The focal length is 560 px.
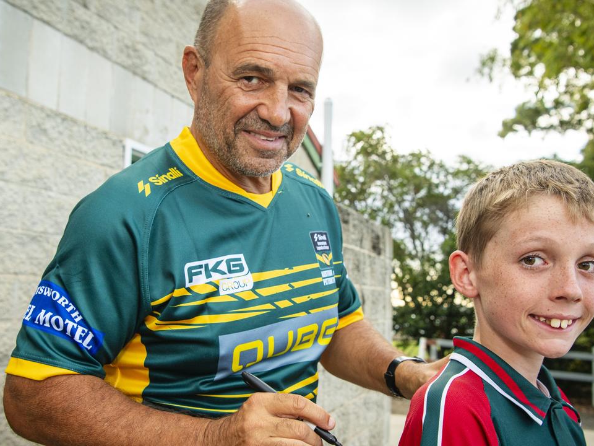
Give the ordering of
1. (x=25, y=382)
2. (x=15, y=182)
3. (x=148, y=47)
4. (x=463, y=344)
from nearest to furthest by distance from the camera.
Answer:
(x=25, y=382) → (x=463, y=344) → (x=15, y=182) → (x=148, y=47)

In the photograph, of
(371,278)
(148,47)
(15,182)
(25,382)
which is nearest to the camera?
(25,382)

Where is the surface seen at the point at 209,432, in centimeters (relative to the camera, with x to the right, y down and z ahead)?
(-22, 52, 138)

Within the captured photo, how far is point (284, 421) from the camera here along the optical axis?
1.31 meters

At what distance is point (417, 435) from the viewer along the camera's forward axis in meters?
1.41

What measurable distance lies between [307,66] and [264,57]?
0.53 feet

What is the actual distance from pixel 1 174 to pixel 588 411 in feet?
45.8

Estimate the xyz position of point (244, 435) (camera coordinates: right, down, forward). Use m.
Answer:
(-0.12, 0.50, 1.29)

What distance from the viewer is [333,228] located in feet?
7.47

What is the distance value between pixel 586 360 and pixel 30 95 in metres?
15.5

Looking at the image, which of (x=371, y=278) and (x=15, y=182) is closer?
(x=15, y=182)

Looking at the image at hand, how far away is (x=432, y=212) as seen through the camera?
903 inches

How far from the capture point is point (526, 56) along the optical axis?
35.1ft

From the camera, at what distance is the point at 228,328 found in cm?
161

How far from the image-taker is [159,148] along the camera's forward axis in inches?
74.0

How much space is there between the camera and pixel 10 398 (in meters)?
1.39

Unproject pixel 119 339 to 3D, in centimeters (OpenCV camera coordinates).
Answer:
(-47, 31, 146)

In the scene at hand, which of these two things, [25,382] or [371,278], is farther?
[371,278]

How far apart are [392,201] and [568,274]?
2192 centimetres

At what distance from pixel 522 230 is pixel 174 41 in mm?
3952

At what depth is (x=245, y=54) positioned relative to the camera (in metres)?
1.76

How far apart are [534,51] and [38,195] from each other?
8.65 m
